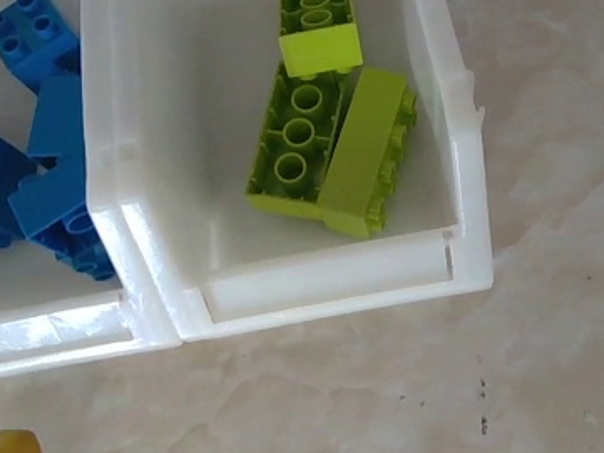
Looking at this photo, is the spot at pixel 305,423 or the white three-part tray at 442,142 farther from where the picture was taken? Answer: spot at pixel 305,423
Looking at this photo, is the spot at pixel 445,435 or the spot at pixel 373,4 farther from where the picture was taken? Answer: spot at pixel 373,4
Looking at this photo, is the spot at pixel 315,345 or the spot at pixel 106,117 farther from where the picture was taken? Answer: spot at pixel 315,345
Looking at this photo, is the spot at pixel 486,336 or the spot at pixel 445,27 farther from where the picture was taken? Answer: spot at pixel 486,336
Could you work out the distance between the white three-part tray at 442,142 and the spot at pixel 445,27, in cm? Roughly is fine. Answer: 4
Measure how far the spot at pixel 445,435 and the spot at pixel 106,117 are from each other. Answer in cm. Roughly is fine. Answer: 17
